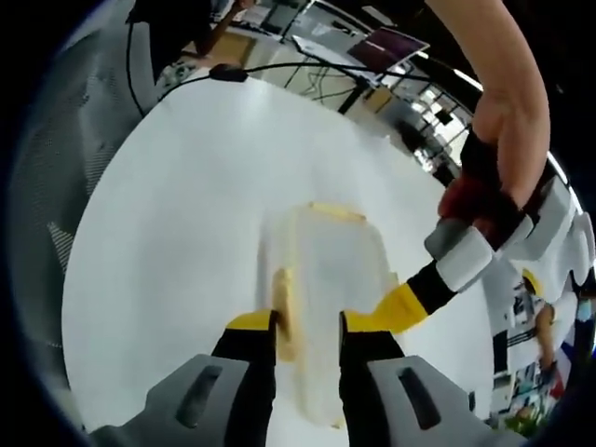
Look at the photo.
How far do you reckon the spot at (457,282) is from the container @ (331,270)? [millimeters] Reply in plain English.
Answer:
In the real scene, the spot at (457,282) and the container @ (331,270) are separated by 164mm, point to point.
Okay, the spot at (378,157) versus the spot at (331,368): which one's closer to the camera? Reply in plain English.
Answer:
Comparing the spot at (378,157) with the spot at (331,368), the nearer to the camera is the spot at (331,368).
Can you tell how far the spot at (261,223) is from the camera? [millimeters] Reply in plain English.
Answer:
The image puts the spot at (261,223) at a depth of 216mm.
